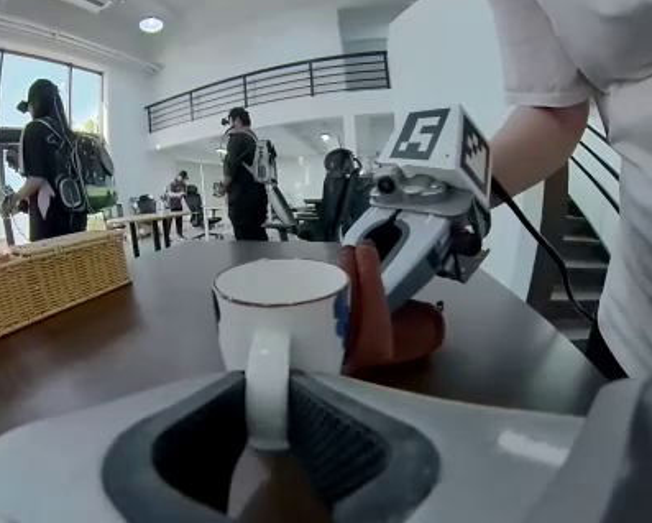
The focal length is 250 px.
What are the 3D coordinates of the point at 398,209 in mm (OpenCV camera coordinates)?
(68, -47, 229)

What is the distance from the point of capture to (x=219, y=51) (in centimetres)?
384.1

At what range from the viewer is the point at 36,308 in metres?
0.184

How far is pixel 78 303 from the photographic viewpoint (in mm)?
251

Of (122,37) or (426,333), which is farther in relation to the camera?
(122,37)

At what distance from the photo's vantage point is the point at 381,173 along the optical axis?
0.230m

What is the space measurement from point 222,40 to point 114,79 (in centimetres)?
257.3

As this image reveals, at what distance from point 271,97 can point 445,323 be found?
522.3 cm

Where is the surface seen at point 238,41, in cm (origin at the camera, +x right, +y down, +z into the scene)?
(-152.3, -456.8, 377.5)

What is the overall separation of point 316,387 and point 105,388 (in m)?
0.182

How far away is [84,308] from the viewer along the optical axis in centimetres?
24.6

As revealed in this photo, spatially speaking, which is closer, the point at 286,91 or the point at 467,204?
the point at 467,204

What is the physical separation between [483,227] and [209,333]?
0.281 meters

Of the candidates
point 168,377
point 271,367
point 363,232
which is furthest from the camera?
point 363,232

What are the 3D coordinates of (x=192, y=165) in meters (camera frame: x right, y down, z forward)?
(-3.232, -2.438, 5.239)

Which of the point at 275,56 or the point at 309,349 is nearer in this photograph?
the point at 309,349

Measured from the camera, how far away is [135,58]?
10.934 ft

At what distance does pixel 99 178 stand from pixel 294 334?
1284mm

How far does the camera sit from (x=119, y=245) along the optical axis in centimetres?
33.2

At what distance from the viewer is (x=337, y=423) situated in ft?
0.244

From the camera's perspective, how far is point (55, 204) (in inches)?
24.50

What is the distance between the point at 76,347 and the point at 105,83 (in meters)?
6.381

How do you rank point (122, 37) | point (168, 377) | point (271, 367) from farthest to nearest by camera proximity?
1. point (122, 37)
2. point (168, 377)
3. point (271, 367)
